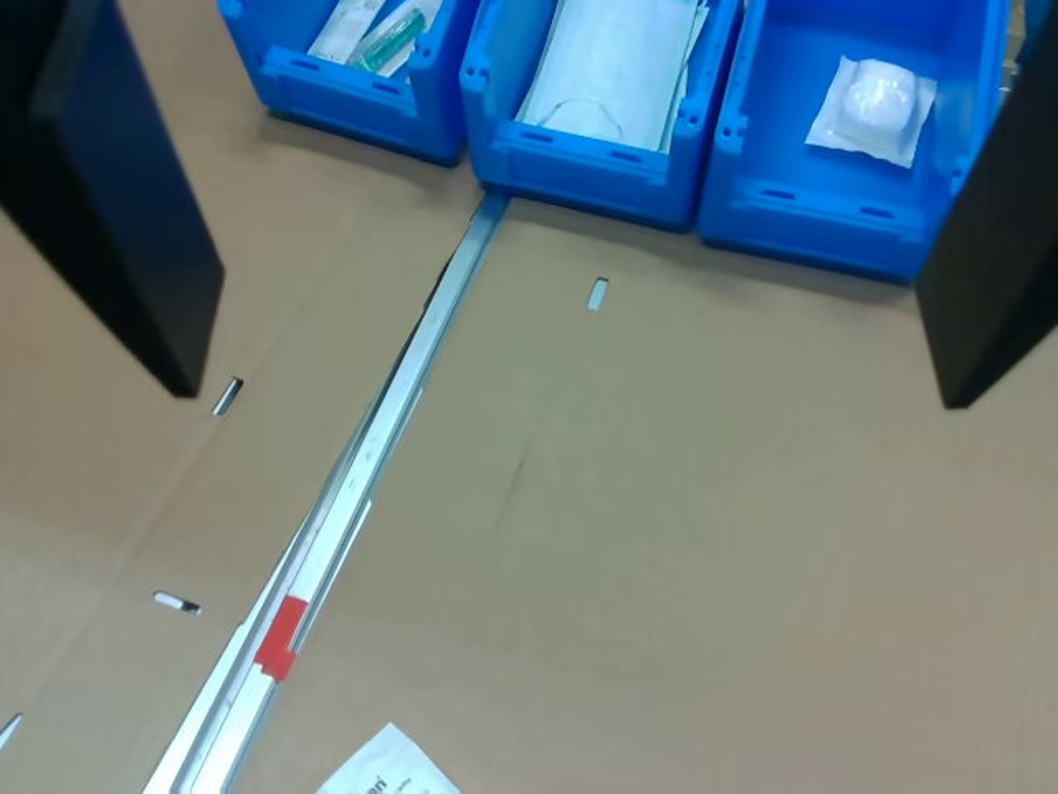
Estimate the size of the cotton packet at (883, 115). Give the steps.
Physical span ~ 6.7 cm
Edge pixels: (827, 96), (921, 128)
Apparent span = sqrt((921 - 827)**2 + (128 - 96)**2) = 99 px
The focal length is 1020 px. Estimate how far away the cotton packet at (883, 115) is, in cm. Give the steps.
Distance = focal length * physical span / apparent span = 1020 * 6.7 / 99 = 69.0 cm
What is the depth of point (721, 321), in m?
0.65
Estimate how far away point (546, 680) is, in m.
0.52
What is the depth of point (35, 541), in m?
0.56
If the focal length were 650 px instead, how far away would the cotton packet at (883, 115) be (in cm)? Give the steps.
Distance = focal length * physical span / apparent span = 650 * 6.7 / 99 = 44.0 cm
